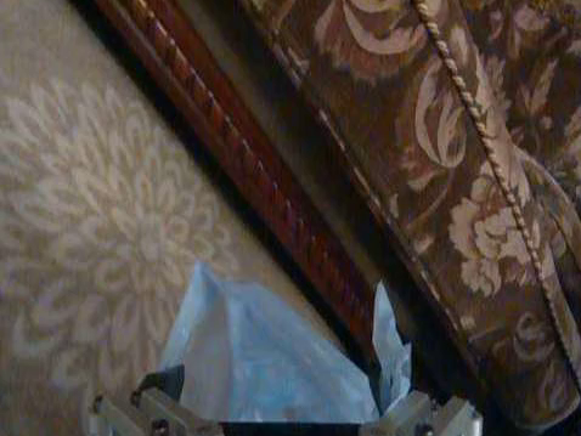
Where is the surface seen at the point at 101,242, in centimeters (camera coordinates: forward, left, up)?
(49.5, 24.7, -2.4)

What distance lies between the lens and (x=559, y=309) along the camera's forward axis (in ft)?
2.680

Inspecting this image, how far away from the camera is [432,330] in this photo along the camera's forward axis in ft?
2.898

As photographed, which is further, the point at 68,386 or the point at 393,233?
the point at 393,233

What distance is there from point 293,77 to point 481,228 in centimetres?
36.9

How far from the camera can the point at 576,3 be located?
149.5 centimetres

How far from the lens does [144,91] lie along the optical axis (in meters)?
0.697

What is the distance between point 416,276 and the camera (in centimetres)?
71.6

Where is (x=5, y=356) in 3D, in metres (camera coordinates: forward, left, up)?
(0.348, 0.272, -0.099)

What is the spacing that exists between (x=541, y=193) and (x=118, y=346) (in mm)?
937

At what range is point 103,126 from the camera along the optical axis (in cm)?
58.1

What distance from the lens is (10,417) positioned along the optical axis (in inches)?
13.10

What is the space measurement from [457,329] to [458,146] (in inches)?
11.58

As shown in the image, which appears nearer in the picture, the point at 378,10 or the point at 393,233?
the point at 378,10

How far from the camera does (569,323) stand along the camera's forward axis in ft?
2.826

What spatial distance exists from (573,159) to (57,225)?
1.616 metres

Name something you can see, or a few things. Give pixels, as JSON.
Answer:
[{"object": "bag", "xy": [259, 358]}]

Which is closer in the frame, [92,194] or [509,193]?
[92,194]
